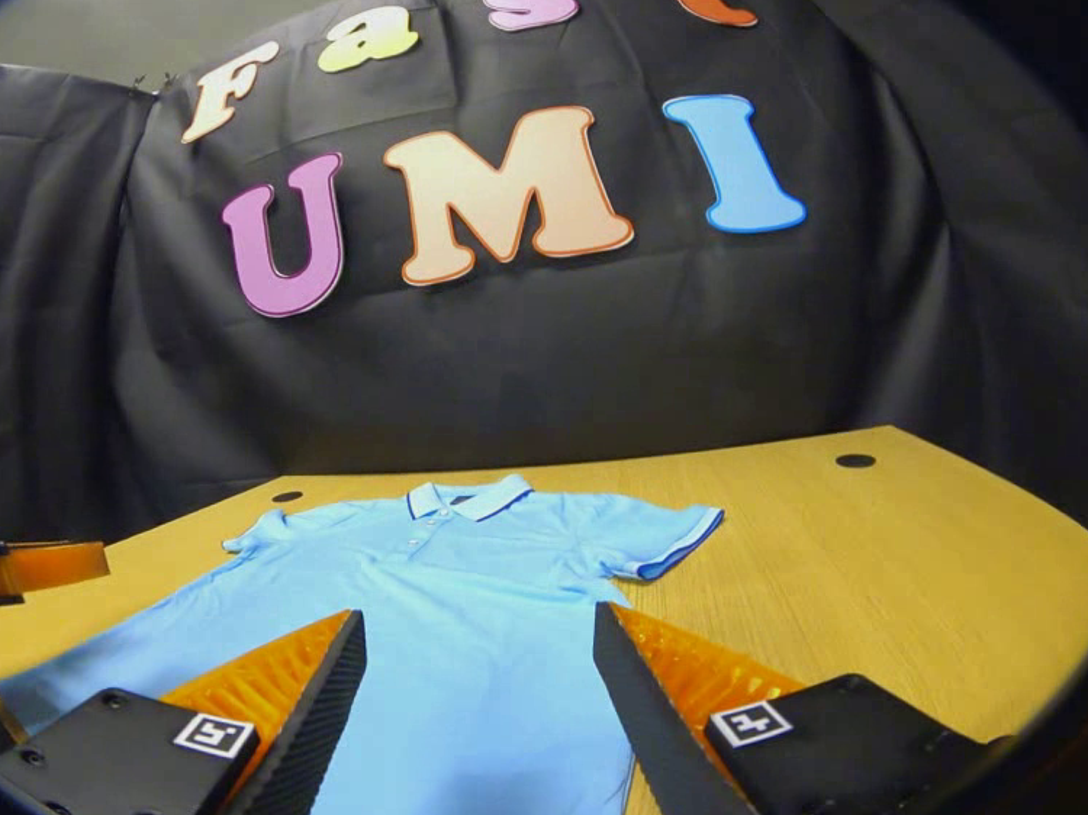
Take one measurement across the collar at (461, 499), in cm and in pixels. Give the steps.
True size ≈ 15.0 cm
Edge pixels: (408, 504), (524, 494)
Size in pixels = √((524 - 408)² + (504 - 494)²) = 116 px
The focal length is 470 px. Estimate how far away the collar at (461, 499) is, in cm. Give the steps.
Distance = focal length · true size / size in pixels = 470 · 15.0 / 116 = 60.8 cm
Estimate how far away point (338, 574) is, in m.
0.403
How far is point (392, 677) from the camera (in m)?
0.254
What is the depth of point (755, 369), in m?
0.599
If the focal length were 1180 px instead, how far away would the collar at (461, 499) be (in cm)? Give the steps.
Distance = focal length · true size / size in pixels = 1180 · 15.0 / 116 = 152.6 cm
